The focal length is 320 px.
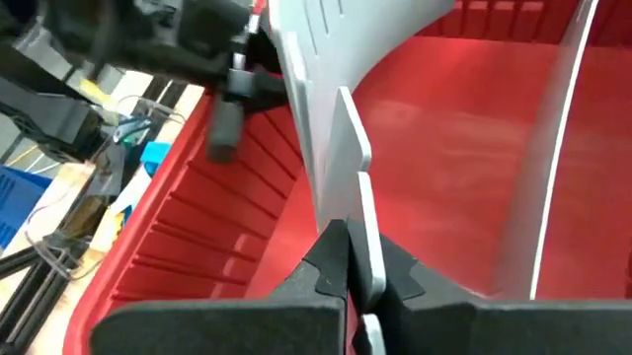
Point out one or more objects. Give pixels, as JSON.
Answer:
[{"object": "curved divider", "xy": [326, 128]}]

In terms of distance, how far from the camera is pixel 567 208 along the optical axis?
0.268 metres

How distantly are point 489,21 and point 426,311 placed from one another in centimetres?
37.1

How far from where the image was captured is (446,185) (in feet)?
1.023

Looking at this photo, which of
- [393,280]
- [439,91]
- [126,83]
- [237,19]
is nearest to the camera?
[393,280]

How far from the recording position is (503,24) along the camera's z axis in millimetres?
328

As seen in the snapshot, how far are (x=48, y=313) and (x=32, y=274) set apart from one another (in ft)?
0.224

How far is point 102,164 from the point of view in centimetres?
54.6

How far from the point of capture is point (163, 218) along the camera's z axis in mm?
244

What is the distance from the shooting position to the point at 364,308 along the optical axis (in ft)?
0.247

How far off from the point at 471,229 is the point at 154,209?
0.875 feet

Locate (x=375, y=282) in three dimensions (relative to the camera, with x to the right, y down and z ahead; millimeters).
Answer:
(12, 22, 68)

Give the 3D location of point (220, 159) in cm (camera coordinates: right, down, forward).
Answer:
(-7.5, -1.5, 24.5)

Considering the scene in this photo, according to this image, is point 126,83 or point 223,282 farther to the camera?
point 126,83

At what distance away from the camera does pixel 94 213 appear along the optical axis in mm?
525

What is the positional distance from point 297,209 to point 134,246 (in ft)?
0.560

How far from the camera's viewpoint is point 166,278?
0.255 metres
